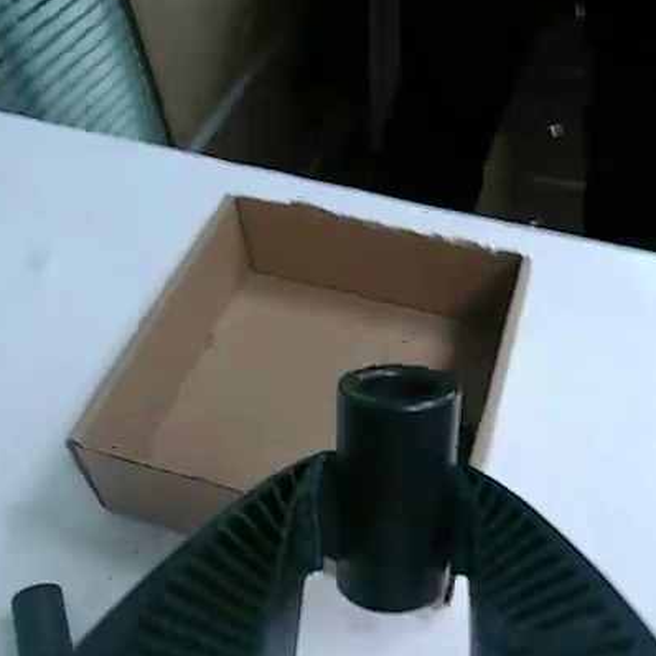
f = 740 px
breadth of the upright black sleeve - 2 centimeters
the upright black sleeve estimated length - 5 centimeters
estimated depth of the upright black sleeve - 13 centimeters
